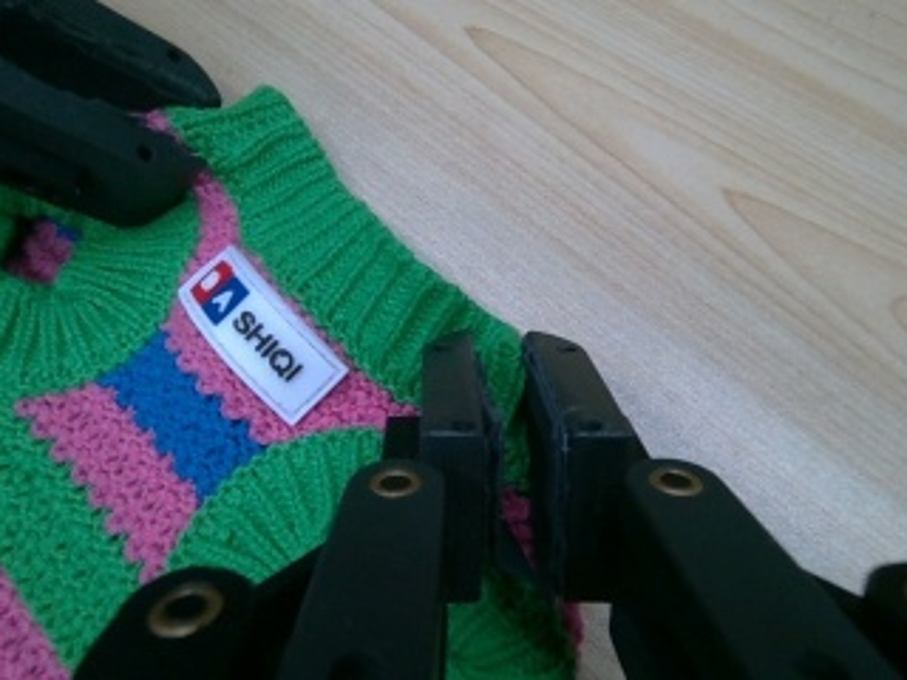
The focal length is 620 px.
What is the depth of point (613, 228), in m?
0.134
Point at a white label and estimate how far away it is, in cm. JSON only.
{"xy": [262, 335], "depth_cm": 9.9}
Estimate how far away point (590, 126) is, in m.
0.146
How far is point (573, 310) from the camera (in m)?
0.127
